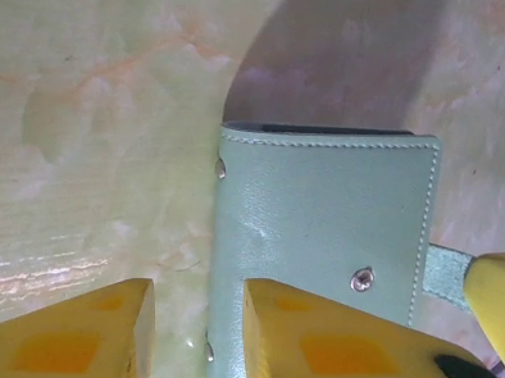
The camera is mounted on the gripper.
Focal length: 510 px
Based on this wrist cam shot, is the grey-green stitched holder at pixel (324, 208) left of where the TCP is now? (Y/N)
N
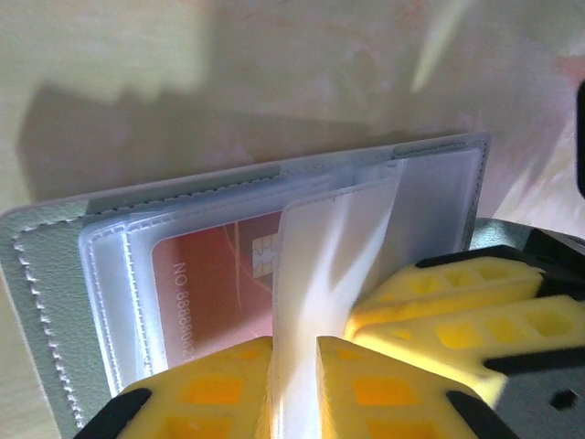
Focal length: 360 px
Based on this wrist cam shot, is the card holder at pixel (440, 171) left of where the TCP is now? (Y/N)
N
